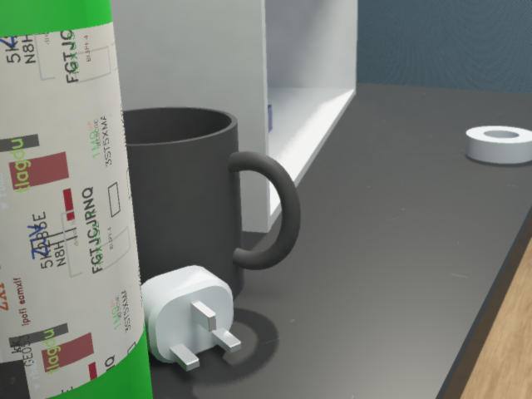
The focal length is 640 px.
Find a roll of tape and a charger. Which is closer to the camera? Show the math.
Roll of tape: at (498, 146), depth ≈ 56.6 cm
Charger: at (187, 314), depth ≈ 28.8 cm
Compare the depths: 28.8 < 56.6
Closer to the camera: charger
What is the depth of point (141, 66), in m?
0.417
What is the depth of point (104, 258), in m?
0.212
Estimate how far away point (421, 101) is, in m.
0.832
